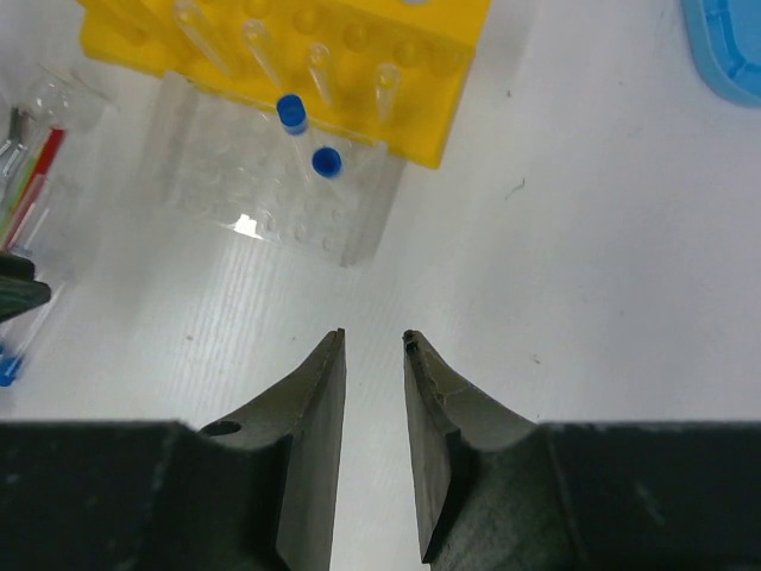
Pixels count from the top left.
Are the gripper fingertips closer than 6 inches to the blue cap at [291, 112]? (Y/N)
Y
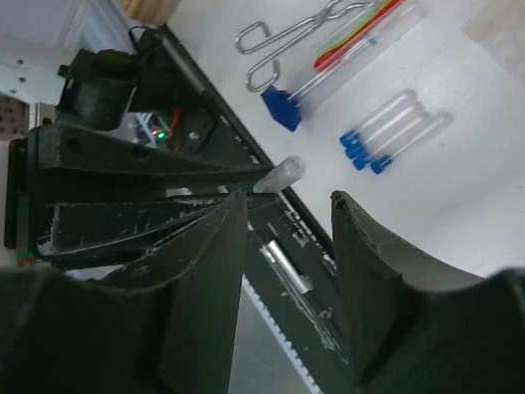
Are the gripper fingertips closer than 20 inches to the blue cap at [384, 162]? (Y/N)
Y
